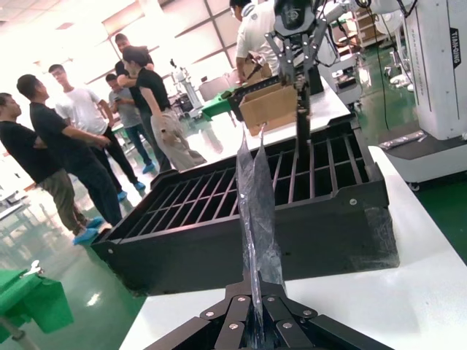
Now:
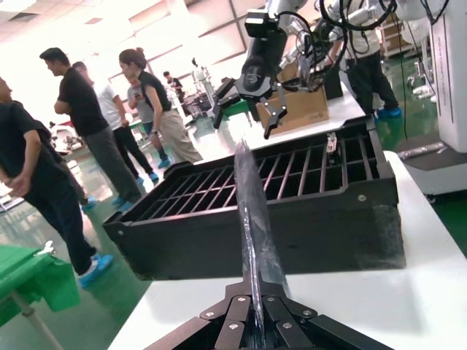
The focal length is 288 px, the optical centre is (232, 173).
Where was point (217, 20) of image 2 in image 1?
[193, 19]
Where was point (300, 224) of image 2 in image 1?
[293, 231]
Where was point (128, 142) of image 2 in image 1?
[112, 148]
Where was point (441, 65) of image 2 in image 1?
[416, 55]
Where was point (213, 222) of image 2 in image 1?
[204, 234]
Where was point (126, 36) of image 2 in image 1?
[101, 39]
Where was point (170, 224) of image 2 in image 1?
[160, 239]
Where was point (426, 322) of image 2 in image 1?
[424, 321]
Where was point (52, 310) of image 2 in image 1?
[44, 331]
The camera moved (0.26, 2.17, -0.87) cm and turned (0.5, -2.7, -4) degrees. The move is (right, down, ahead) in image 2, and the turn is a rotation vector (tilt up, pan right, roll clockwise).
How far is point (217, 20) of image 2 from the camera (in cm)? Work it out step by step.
In image 1: (193, 19)
Lens distortion: small
Corrected for the turn = (193, 19) rotated by (-0.5, 2.7, 4) degrees = (218, 21)
Disparity in x = 218 - 217 = 1 px, too small to triangulate
Depth ≈ 692.6 cm
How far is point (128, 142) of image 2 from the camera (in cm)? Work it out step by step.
In image 1: (112, 148)
Lens distortion: small
Corrected for the turn = (112, 148) rotated by (-0.5, 2.7, 4) degrees = (130, 143)
Disparity in x = 130 - 128 = 2 px, too small to triangulate
Depth ≈ 369.7 cm
